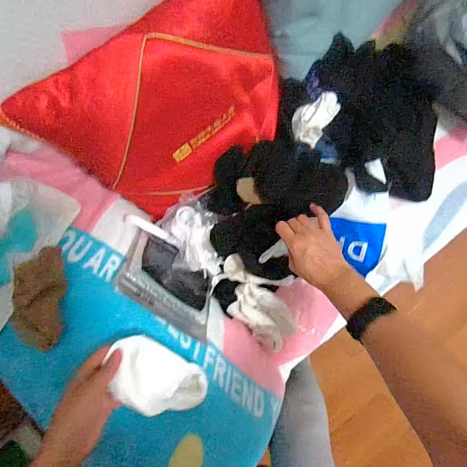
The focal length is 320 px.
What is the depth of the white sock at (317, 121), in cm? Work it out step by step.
Endpoints: (330, 91), (296, 142)
Physical span ≈ 11.1 cm
Span in pixels = sqrt((330 - 296)^2 + (142 - 91)^2) = 61 px
Distance = focal length * physical span / span in pixels = 320 * 11.1 / 61 = 58.2 cm
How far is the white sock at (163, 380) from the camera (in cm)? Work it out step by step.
Endpoints: (109, 384), (207, 384)
Physical span ≈ 13.2 cm
Span in pixels = 207 - 109 = 98 px
Distance = focal length * physical span / span in pixels = 320 * 13.2 / 98 = 43.1 cm
